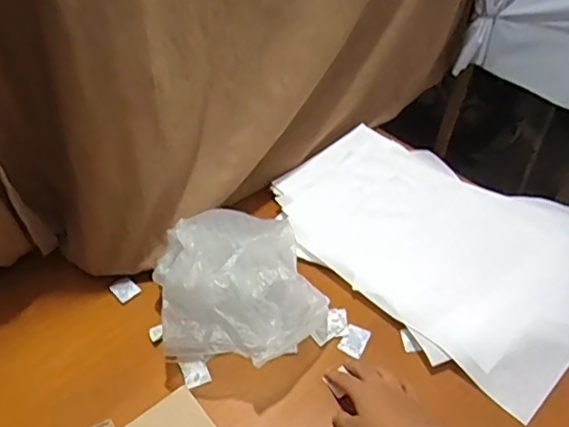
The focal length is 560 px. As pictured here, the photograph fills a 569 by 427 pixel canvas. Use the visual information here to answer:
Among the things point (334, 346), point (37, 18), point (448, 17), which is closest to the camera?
point (37, 18)

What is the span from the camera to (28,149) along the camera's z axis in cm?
65.1

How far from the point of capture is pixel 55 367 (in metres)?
0.651

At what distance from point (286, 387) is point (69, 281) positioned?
32.1cm

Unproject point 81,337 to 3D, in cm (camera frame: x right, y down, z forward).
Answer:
(-24.7, 15.0, 68.2)

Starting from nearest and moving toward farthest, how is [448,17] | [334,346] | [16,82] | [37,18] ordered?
1. [37,18]
2. [16,82]
3. [334,346]
4. [448,17]

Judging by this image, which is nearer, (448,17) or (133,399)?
(133,399)

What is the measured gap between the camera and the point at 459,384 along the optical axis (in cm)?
63.9

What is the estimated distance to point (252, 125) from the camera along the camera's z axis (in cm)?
75.6

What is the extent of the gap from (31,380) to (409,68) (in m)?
0.743

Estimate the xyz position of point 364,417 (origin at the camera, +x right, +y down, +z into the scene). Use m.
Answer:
(0.079, 0.201, 0.555)

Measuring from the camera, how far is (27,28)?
54.7cm

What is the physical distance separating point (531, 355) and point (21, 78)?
0.659 meters

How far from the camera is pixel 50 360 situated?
2.161 ft

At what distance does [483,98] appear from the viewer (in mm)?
1627

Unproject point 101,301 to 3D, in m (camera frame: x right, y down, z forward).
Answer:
(-0.233, 0.112, 0.719)

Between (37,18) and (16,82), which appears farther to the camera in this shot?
(16,82)

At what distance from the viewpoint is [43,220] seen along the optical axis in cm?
70.9

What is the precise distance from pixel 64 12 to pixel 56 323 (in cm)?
38.2

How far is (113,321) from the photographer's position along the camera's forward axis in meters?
0.696

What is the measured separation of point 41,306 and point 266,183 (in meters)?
0.345

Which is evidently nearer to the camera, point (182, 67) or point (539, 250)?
point (182, 67)

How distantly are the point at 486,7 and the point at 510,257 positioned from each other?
50.1cm
